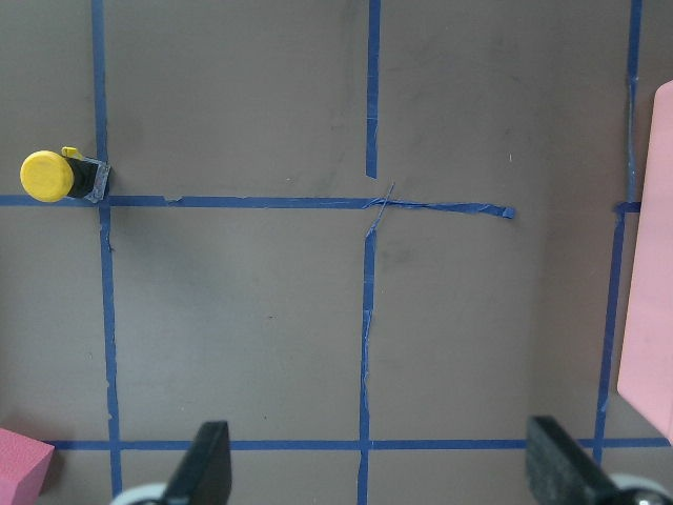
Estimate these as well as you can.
A string stretched from the spot at (x=37, y=113) to the spot at (x=202, y=45) would measure 159 millimeters.
The vector from the spot at (x=434, y=282) to the spot at (x=513, y=465) has a length of 205 millimeters.
Seen from the camera, the spot at (x=37, y=113) lies at a depth of 431 millimeters.
The camera is separated from the spot at (x=202, y=45) by 427 millimeters.
Of the spot at (x=612, y=489) and the spot at (x=434, y=282), the lower depth value goes to the spot at (x=612, y=489).
As the crow flies, the spot at (x=615, y=233) to the spot at (x=612, y=489) is 409 millimeters.
Relative to the camera, the spot at (x=513, y=465) sits at a depth of 488 millimeters.
